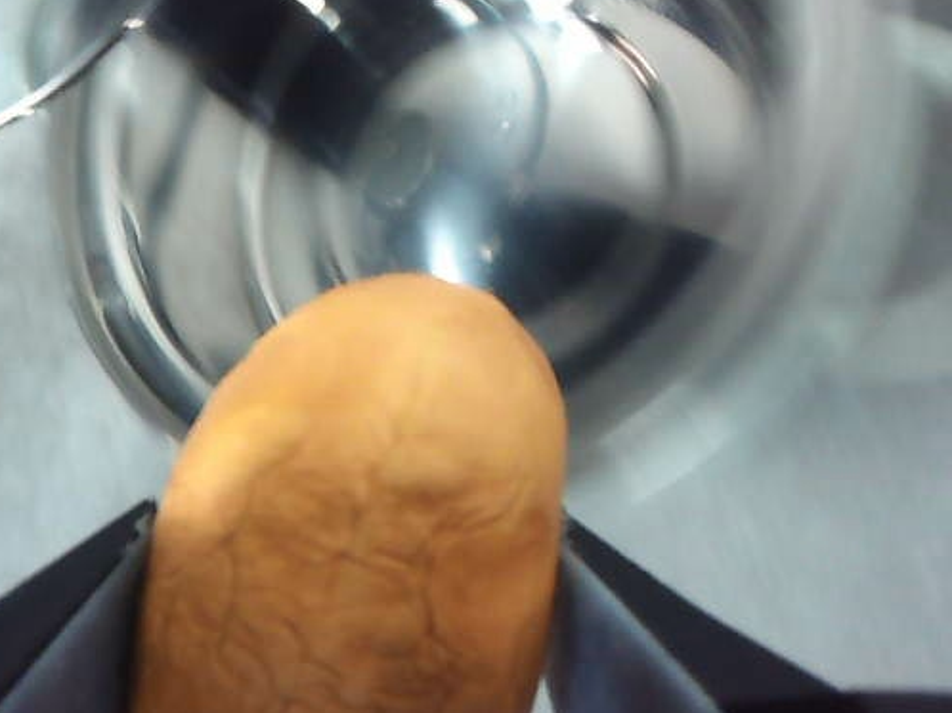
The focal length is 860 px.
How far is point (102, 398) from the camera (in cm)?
43.5
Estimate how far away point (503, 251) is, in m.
0.33
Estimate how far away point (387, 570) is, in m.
0.09
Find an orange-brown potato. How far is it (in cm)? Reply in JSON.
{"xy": [350, 582], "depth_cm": 9.0}
